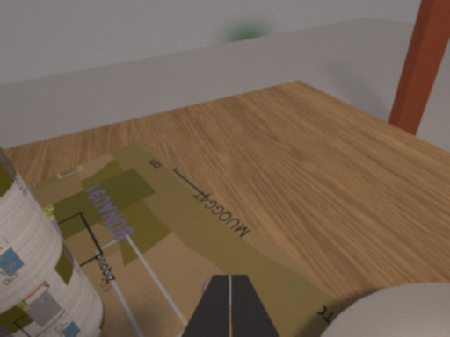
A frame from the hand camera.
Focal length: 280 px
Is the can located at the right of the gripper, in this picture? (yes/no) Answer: No.
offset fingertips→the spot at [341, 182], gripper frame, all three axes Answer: 10.6 centimeters right / 0.9 centimeters up / 15.7 centimeters forward.
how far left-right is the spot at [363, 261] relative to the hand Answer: 9.3 centimeters right.
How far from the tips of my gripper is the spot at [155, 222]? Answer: ~14.6 centimeters.
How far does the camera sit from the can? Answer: ~12.3 centimeters.
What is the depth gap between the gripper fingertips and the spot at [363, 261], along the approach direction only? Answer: ~7.9 centimeters.
